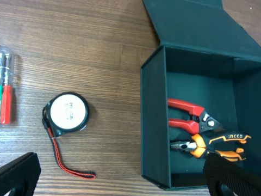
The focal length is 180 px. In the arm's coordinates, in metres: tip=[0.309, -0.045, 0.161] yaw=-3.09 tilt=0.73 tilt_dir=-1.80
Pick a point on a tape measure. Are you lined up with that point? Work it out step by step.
Tape measure: at (66, 113)
Where the gripper would land if lowered straight down: (94, 148)
Gap right in the picture ≈ -0.040 m
Gap up in the picture ≈ 0.045 m
Picture right, in the arm's axes = (cos(yaw), sin(yaw)) = (cos(-3.09), sin(-3.09)) = (-0.999, -0.052)
Picture up, in the arm's axes = (-sin(yaw), cos(yaw)) = (0.052, -0.999)
Move = gap right * picture right + gap up * picture up = -0.040 * (-0.999, -0.052) + 0.045 * (0.052, -0.999) = (0.042, -0.043) m
Goal = tip + move = (0.309, -0.045) + (0.042, -0.043) = (0.351, -0.088) m
Length of the move = sqrt(0.042^2 + (-0.043)^2) = 0.060 m
Lined up (within 0.02 m)? 0.060 >= 0.02, so no
